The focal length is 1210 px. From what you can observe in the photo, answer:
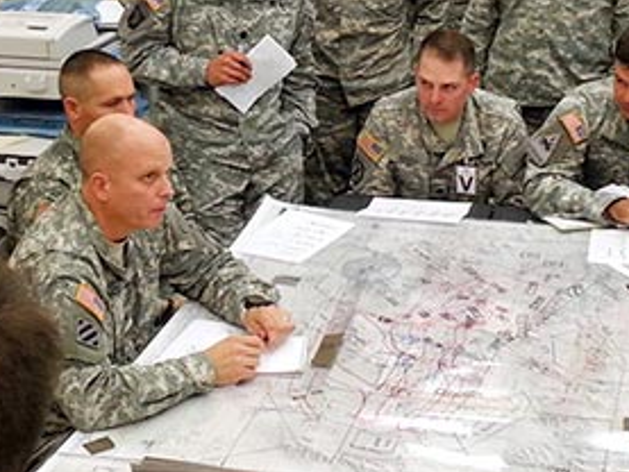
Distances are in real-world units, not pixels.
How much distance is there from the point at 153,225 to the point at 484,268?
80 centimetres

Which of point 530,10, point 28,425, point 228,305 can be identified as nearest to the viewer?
point 28,425

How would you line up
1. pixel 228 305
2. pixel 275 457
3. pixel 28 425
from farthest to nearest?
pixel 228 305, pixel 275 457, pixel 28 425

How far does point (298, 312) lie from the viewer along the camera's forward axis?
258 cm

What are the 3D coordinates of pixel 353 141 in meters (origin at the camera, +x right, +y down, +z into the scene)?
(0.14, -0.35, 4.42)

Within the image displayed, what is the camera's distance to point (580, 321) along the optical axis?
99.5 inches

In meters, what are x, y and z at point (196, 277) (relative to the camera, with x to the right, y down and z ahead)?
(-0.26, 0.09, 2.62)

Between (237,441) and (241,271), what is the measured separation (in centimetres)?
58

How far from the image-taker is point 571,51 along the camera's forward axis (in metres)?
4.11

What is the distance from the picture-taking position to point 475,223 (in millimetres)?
3078

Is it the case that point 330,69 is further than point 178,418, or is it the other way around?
point 330,69

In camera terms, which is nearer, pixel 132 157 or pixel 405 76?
pixel 132 157

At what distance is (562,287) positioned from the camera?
269 cm

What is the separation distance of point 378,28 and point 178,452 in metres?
2.46

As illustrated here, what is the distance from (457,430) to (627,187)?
4.69 feet

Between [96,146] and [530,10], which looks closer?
[96,146]

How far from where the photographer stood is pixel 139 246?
2.56 meters

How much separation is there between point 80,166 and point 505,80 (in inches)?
83.5

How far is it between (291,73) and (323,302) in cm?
140

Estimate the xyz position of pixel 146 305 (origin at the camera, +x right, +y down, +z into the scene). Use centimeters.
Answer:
(-36, 15, 258)

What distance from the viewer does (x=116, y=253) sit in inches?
96.5

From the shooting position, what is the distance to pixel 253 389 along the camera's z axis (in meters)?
2.27

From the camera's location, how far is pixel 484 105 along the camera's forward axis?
3.51 m
